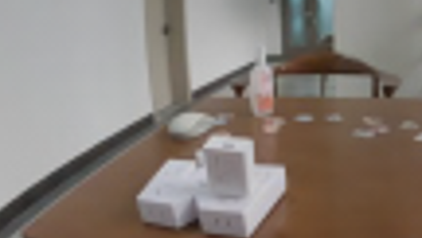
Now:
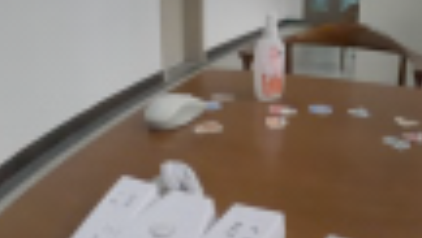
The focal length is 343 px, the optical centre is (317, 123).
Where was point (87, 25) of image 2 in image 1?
[81, 70]
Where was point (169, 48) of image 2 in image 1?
[158, 91]
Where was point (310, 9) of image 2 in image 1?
[288, 45]
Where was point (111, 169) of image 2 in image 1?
[150, 166]
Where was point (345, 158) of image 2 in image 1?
[325, 145]
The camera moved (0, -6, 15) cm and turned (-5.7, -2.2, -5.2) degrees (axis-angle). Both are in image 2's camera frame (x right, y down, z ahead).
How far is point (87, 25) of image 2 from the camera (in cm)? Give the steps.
Same point in image 1: (81, 70)
Lens distortion: too large to triangulate
Estimated depth ≈ 193.4 cm
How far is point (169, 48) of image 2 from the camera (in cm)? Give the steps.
Same point in image 1: (158, 91)
Lens distortion: too large to triangulate
Estimated depth ≈ 329.3 cm
